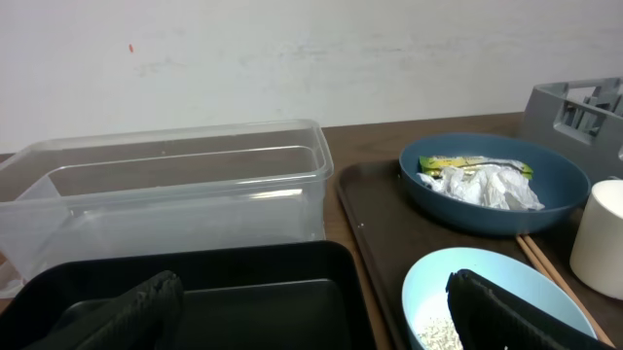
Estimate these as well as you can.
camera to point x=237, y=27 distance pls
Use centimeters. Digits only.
52

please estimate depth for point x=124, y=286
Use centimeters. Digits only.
29

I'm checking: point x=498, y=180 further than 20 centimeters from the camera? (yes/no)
Yes

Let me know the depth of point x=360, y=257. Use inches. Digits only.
13

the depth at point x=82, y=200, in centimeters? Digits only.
25

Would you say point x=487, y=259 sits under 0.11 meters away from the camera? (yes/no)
No

